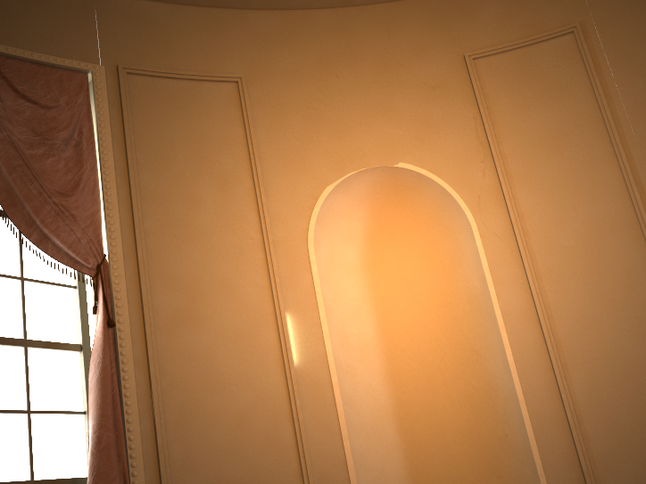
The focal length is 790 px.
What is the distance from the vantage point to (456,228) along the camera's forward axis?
4.54 meters

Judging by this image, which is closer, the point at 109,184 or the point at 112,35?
the point at 109,184

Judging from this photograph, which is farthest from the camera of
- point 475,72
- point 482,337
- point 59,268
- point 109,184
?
point 475,72

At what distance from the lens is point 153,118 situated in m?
4.29

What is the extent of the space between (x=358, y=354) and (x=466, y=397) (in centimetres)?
65

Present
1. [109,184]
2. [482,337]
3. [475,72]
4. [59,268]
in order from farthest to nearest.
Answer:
[475,72]
[482,337]
[109,184]
[59,268]

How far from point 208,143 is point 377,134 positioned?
0.97 m

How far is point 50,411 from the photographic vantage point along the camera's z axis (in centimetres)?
360

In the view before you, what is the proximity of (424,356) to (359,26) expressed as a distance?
205 centimetres

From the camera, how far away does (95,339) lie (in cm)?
364

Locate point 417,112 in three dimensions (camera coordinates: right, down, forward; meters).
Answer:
(0.56, -0.76, 4.65)

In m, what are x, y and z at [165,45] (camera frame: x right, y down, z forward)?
(-0.87, -1.10, 4.52)

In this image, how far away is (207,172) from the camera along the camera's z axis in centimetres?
427

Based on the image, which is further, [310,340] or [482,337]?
[482,337]

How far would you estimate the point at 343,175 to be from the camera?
4467 mm

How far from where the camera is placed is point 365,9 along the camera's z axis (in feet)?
16.2

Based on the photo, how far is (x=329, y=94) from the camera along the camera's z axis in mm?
4667

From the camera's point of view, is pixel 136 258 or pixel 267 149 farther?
pixel 267 149

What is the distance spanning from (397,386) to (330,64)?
6.37 feet

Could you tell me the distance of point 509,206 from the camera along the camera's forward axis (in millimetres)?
4364

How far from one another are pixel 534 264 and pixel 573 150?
2.37ft

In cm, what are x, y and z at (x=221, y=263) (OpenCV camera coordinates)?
(-51, 11, 408)

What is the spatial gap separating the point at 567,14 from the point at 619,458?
2605 millimetres
